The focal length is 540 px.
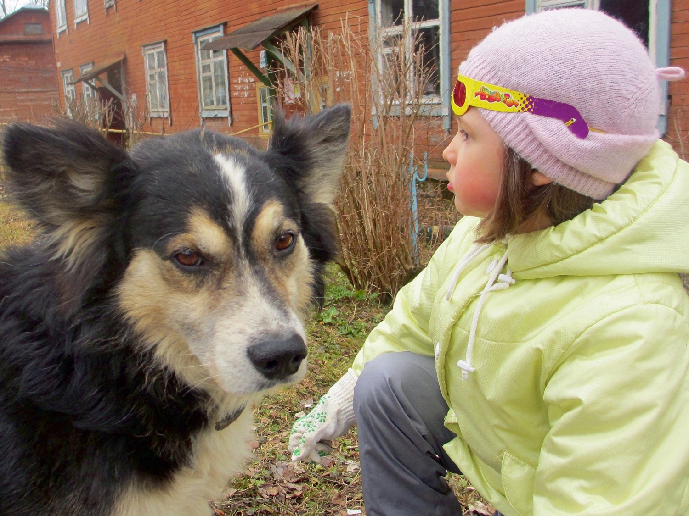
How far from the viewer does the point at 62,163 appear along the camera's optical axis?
1.71 metres

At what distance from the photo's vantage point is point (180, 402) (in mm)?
1940

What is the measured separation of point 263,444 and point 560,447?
2.07 meters

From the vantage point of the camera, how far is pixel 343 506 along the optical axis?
103 inches

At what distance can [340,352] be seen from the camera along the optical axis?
13.7 ft

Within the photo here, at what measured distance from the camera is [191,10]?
47.0 ft

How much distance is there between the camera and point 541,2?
6.38m

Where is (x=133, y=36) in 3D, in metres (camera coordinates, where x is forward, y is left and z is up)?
(17.84, 7.00, 7.35)

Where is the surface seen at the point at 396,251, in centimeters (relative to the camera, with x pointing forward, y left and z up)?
(472, -46, 6)

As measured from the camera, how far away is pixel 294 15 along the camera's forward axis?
10.1 metres

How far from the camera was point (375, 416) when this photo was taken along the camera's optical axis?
6.46 ft

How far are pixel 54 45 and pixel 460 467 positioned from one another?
29253mm

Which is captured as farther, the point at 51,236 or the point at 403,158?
the point at 403,158

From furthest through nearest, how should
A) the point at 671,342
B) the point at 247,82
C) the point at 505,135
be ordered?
1. the point at 247,82
2. the point at 505,135
3. the point at 671,342

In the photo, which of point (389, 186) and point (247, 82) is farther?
point (247, 82)

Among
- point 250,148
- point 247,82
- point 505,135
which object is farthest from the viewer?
point 247,82

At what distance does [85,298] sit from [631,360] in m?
1.66

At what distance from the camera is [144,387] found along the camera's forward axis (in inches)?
73.4

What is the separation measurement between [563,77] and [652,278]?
588mm

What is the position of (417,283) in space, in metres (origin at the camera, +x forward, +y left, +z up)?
(2.21, -0.30, -0.10)

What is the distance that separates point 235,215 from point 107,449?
0.87 metres

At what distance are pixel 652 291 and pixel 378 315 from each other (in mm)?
3445

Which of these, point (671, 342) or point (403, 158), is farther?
point (403, 158)
